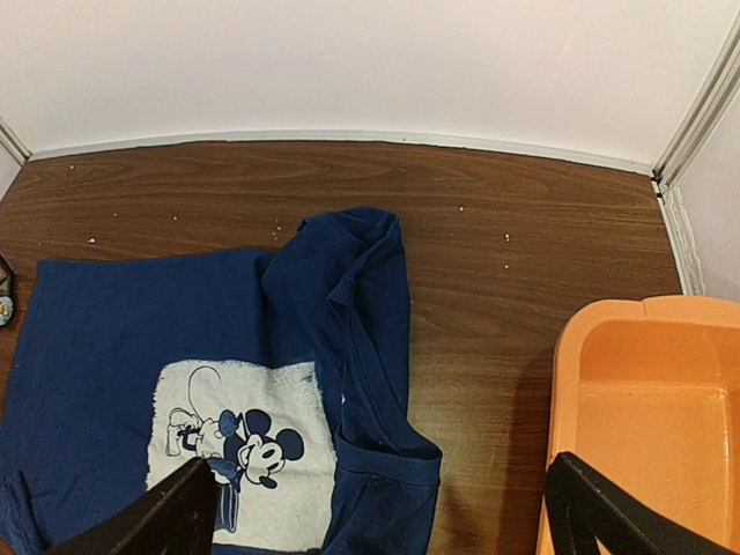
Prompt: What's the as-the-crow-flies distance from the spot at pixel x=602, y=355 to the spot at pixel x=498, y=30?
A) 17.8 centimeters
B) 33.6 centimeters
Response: B

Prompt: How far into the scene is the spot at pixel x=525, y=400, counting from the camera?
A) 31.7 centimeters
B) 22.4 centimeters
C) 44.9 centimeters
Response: A

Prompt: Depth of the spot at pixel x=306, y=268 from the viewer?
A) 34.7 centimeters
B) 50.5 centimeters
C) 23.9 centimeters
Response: A

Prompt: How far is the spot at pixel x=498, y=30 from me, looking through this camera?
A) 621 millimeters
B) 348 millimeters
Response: B

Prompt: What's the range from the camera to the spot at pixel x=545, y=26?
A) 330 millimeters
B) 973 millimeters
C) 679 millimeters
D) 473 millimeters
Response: A

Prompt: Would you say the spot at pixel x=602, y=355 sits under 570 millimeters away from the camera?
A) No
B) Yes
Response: B

